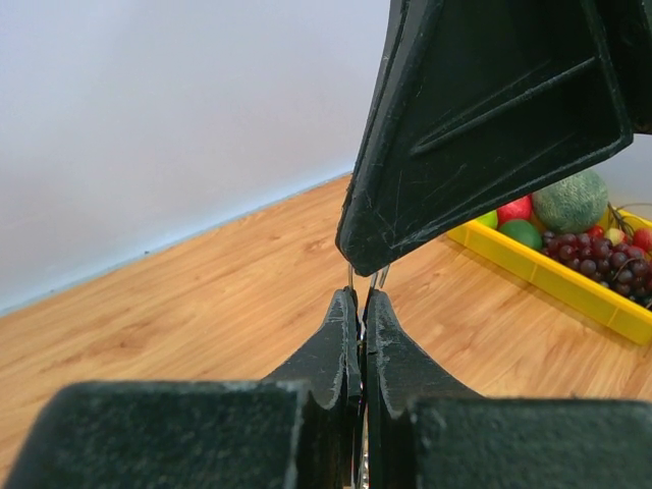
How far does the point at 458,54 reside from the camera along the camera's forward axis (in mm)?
105

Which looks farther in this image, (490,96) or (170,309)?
(170,309)

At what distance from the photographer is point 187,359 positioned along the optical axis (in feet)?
1.847

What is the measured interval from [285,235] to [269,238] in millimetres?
29

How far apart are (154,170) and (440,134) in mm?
666

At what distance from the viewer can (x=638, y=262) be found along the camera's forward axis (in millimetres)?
577

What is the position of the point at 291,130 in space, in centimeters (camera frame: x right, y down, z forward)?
(-6.2, -21.3, 83.9)

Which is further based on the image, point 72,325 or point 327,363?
point 72,325

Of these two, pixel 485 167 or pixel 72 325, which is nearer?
pixel 485 167

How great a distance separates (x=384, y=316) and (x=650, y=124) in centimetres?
8.1

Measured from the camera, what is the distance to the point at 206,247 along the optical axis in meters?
0.750

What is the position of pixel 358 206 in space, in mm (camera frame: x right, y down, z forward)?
(9, -10, 118)

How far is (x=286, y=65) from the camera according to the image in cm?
77.2

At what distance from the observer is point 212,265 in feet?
2.328

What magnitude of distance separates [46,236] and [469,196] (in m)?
0.681

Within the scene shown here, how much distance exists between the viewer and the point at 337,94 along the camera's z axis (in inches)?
34.34

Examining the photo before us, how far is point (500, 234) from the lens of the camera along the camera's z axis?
66.8 centimetres
